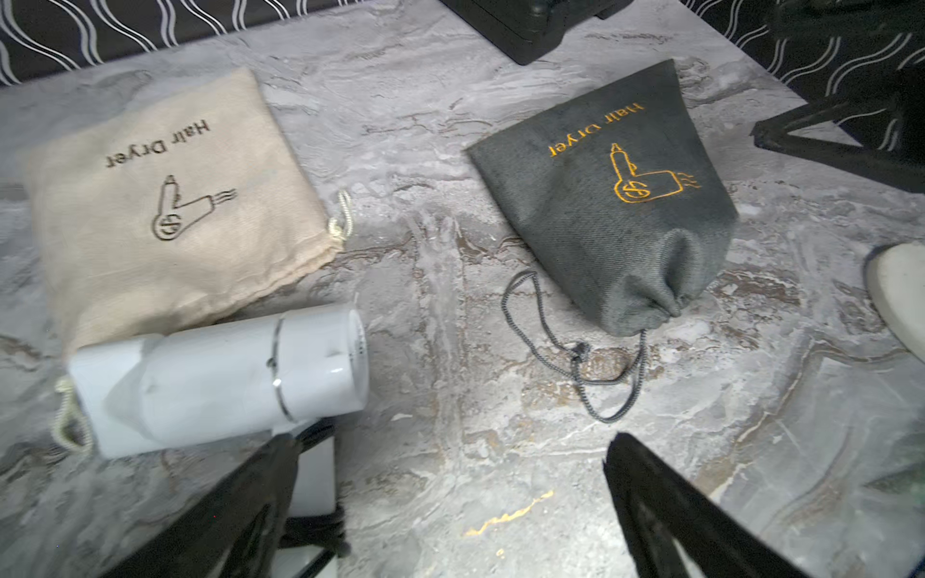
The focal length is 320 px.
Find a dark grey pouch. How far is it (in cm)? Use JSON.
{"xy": [602, 179], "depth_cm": 25.5}
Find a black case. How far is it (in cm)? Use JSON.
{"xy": [525, 27], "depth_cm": 36.4}
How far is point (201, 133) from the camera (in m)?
0.316
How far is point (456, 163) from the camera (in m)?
0.332
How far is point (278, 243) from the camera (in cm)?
26.9
